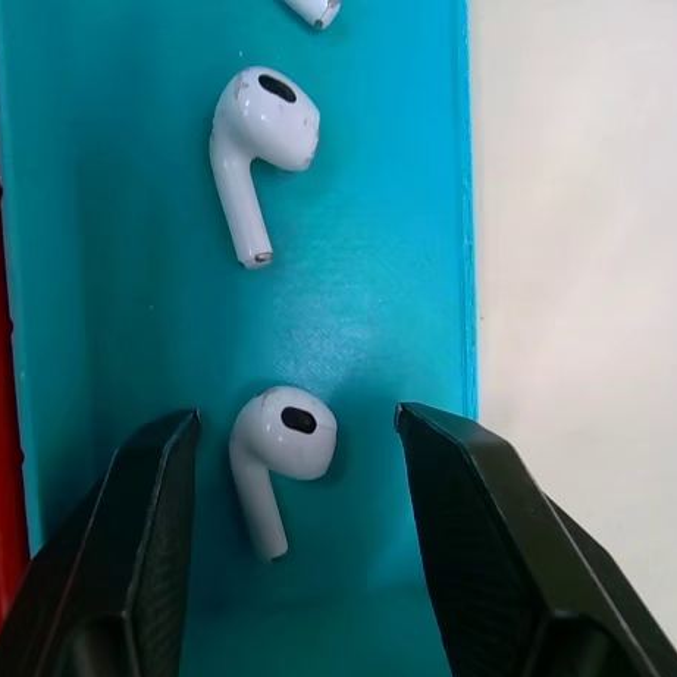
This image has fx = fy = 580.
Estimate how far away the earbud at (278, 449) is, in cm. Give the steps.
Real size ≈ 2.4 cm
Opposite edges: (245, 517), (306, 393)
Apparent size = √((306 − 245)² + (517 − 393)²) = 138 px
Distance = focal length × real size ÷ apparent size = 580 × 2.4 ÷ 138 = 10.1 cm
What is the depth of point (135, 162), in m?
0.095
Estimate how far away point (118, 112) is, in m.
0.093
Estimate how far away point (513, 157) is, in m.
0.118
